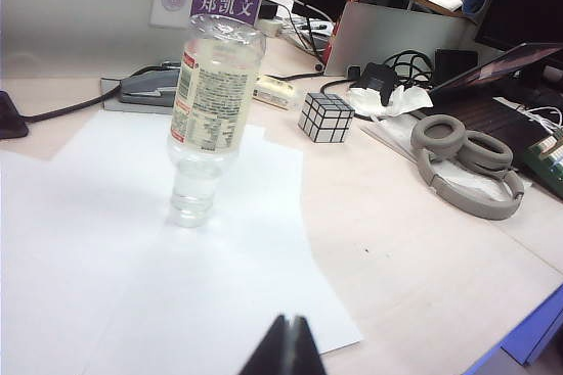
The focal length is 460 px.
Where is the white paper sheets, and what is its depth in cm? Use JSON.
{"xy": [124, 240], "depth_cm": 41.5}
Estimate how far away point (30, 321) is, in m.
0.323
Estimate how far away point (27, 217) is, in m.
0.405
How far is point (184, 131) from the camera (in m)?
0.397
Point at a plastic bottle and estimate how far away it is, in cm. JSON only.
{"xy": [208, 120], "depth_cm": 38.9}
